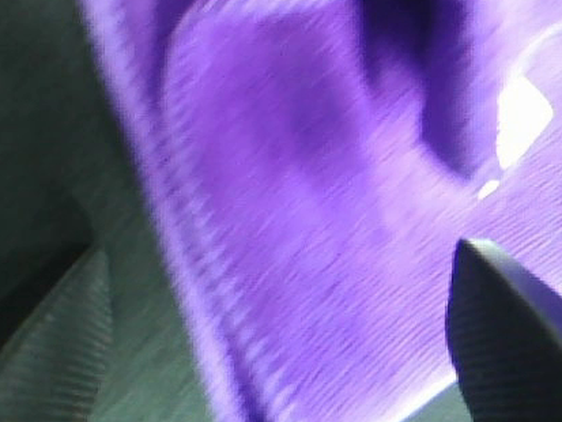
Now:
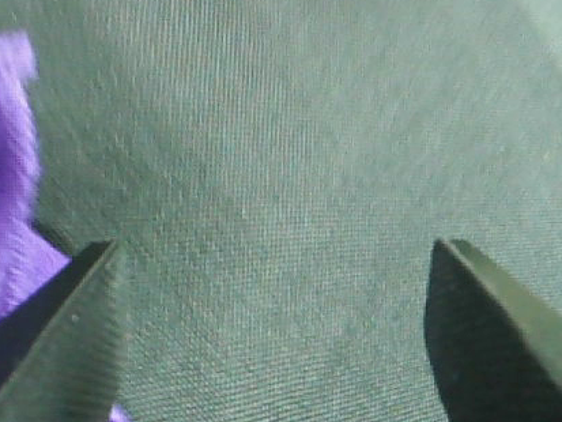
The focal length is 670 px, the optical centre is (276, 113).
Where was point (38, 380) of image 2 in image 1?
on the gripper
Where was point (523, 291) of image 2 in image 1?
on the gripper
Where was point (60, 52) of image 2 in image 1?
out of view
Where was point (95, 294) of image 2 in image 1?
on the gripper
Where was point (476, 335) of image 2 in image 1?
on the gripper
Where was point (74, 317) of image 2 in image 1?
on the gripper
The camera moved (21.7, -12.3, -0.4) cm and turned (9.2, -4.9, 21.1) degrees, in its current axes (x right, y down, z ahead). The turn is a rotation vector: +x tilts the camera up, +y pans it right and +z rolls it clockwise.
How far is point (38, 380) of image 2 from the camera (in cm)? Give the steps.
In image 1: it moves with the camera, so can't triangulate
Depth ≈ 7.8 cm
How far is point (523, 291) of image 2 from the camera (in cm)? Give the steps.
In image 1: it moves with the camera, so can't triangulate
Depth ≈ 9.8 cm
